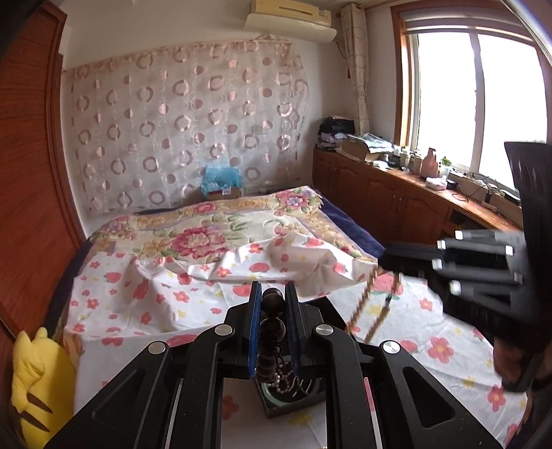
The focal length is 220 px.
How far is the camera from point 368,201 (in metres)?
1.63

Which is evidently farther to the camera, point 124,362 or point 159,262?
point 159,262

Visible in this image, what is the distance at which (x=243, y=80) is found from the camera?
64.07 inches

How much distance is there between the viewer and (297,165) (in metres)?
2.20

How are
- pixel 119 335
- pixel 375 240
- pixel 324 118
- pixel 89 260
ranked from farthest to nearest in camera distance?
pixel 324 118, pixel 375 240, pixel 89 260, pixel 119 335

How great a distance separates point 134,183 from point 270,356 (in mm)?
2047

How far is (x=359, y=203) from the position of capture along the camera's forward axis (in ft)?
5.67

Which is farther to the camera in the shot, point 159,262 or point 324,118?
point 324,118

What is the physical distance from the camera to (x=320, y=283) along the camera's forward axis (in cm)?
67.8

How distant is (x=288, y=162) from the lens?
2.13 metres

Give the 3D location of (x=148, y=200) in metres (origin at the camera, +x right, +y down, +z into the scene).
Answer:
(-1.186, -0.230, 1.771)

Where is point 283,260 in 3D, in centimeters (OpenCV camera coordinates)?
(2.9, 14.1, 85.9)

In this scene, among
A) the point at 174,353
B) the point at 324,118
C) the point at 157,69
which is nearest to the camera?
the point at 174,353

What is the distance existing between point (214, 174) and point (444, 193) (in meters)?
1.85

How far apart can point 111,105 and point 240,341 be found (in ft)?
6.93

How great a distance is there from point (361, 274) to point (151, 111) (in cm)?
191.2

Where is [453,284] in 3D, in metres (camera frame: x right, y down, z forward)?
(0.102, 0.033, 0.091)

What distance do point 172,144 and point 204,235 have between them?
110.5 cm

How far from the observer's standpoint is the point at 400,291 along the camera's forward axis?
36.3 cm

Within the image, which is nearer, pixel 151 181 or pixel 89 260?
pixel 89 260

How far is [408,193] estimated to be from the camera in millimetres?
1248

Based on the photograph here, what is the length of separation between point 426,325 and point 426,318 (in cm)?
1.8

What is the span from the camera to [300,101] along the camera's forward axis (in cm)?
189.0
